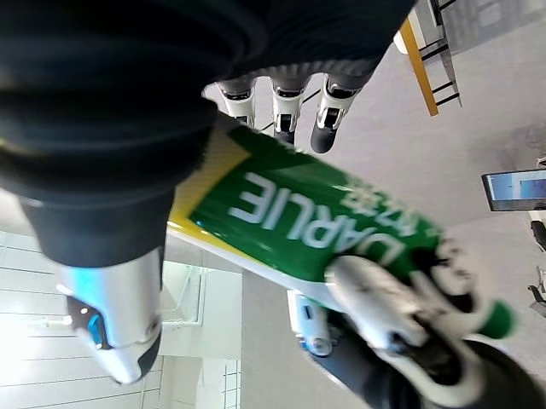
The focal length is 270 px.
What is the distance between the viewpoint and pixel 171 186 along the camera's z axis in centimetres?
7.0

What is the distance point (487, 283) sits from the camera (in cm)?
12.3

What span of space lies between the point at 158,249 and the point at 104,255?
0.017 m

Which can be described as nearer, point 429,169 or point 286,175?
point 286,175

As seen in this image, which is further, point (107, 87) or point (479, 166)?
point (479, 166)

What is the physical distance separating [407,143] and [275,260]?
0.849 metres

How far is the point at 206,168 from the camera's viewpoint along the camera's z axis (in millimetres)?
108

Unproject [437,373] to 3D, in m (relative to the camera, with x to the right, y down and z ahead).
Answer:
(0.073, 0.065, 0.111)

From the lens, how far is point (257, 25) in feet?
0.213

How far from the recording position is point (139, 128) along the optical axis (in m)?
0.052

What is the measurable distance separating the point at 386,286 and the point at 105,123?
111mm

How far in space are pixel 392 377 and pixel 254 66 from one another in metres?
0.209

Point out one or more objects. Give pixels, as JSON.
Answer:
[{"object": "tube", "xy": [316, 227]}]

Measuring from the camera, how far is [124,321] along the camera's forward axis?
80 mm

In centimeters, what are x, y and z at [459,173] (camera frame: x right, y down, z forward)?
(69.1, -15.2, 93.2)

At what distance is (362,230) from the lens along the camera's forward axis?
115 mm

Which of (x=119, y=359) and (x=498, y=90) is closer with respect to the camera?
(x=119, y=359)

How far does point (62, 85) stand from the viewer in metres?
0.043
